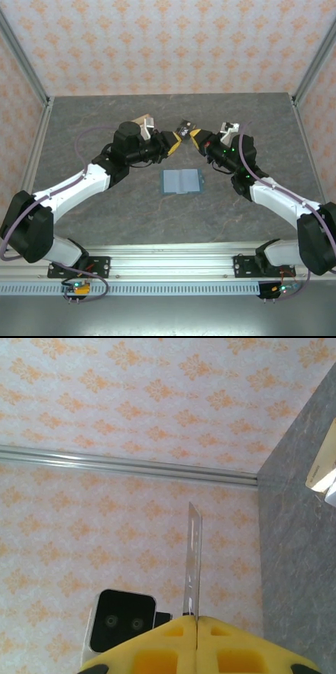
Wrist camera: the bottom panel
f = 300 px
How far must the end effector move forward until its tips are level with the tan card at pixel (333, 453) in centimeters? Answer in JSON.
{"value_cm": 28.3}

Work out how far left or right the tan card at pixel (333, 453) is from the claw. (in centimeters) Answer in JSON. Use signs: + is right.
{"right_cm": 16.0}

